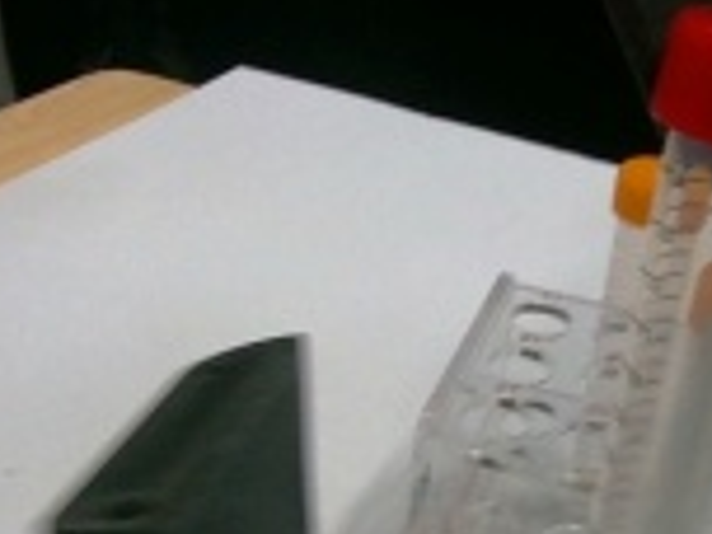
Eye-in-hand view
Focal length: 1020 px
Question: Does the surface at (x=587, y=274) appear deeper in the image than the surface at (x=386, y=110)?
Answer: No

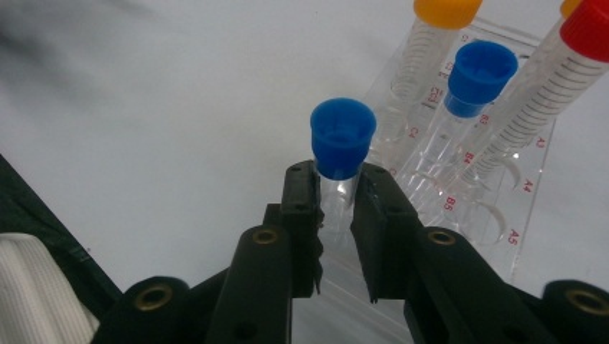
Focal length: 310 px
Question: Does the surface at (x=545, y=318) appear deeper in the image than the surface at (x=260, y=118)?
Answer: No

